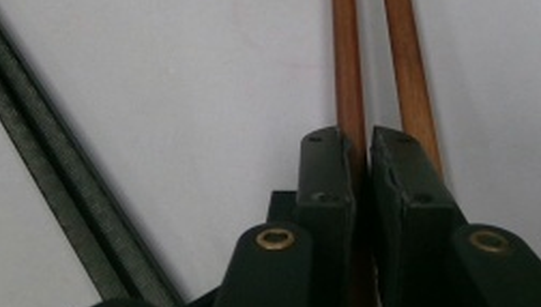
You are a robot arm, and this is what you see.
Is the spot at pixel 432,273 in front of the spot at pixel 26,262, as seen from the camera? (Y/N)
Y
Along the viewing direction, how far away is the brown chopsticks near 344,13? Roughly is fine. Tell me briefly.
The brown chopsticks near 344,13 has a depth from the camera of 12 cm.
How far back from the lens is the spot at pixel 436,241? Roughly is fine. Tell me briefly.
In this image, the depth of the spot at pixel 436,241 is roughly 7 cm.
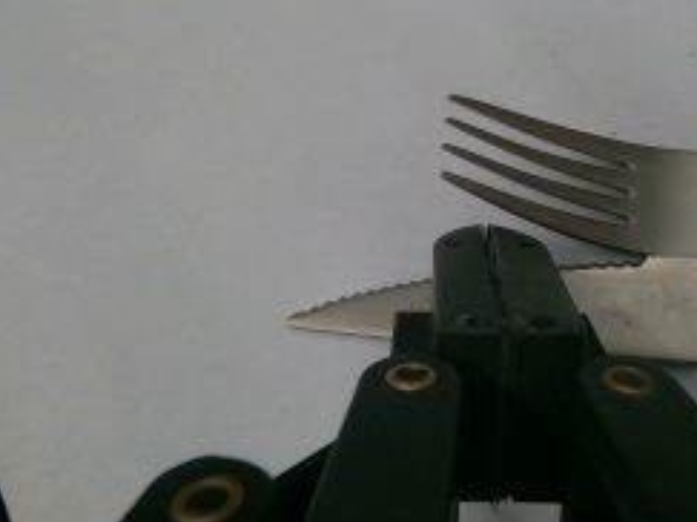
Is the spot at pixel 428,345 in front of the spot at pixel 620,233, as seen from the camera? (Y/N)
Y
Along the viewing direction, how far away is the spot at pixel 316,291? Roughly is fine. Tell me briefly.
The spot at pixel 316,291 has a depth from the camera of 13 cm.
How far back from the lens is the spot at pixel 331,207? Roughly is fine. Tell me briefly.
In this image, the depth of the spot at pixel 331,207 is roughly 14 cm.
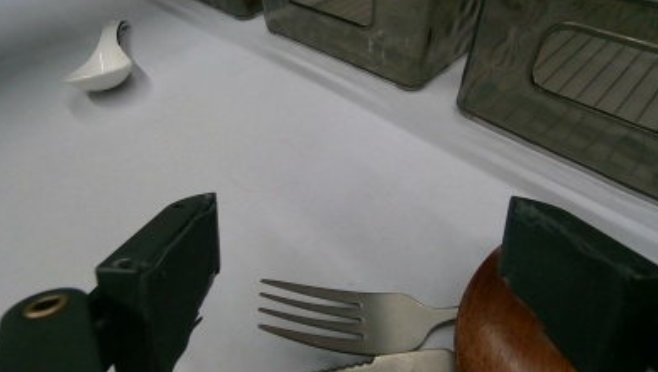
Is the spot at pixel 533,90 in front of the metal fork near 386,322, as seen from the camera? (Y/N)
N
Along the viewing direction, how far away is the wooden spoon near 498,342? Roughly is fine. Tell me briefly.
The wooden spoon near 498,342 has a depth from the camera of 11 cm.
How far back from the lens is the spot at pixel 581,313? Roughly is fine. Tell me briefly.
In this image, the depth of the spot at pixel 581,313 is roughly 7 cm.
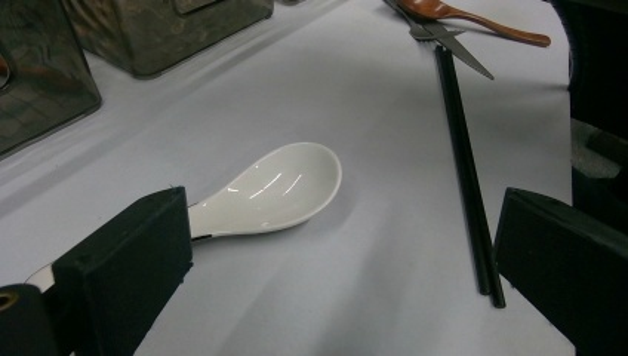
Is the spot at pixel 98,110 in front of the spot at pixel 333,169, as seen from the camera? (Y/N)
N
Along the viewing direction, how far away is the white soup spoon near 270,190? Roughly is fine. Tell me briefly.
The white soup spoon near 270,190 has a depth from the camera of 16 cm.
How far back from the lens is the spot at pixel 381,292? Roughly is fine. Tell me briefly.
In this image, the depth of the spot at pixel 381,292 is roughly 14 cm.
